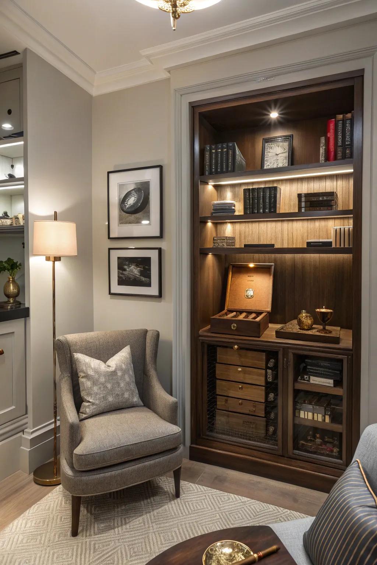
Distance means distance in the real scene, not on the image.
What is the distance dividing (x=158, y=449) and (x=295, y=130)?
237 centimetres

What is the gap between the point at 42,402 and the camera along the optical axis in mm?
2668

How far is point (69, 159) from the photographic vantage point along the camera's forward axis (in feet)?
9.51

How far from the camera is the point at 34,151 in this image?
2570 mm

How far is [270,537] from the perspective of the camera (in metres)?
1.25

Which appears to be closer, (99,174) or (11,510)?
(11,510)

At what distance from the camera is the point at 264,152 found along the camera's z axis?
8.73 ft

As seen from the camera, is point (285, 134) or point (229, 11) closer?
point (229, 11)

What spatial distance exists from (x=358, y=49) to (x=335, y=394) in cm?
207

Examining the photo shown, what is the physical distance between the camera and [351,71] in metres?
2.17

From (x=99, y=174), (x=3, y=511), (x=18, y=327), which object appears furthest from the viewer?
(x=99, y=174)

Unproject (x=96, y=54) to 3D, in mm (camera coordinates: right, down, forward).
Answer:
(-682, -1687, 2715)

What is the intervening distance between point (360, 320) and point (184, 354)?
1.22 m

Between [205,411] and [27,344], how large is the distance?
4.48ft

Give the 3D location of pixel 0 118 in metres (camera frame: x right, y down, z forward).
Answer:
(-1.37, -1.20, 2.68)

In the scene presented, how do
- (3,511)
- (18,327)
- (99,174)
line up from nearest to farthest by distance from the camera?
(3,511)
(18,327)
(99,174)

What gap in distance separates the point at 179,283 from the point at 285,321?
875 mm

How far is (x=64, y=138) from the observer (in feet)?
9.30

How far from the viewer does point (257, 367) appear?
8.38ft

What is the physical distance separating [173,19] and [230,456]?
2.59 meters

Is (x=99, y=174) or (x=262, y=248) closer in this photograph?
(x=262, y=248)

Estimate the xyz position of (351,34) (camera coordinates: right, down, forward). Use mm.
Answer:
(946, -1444, 2137)

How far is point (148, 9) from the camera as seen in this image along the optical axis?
2188 mm
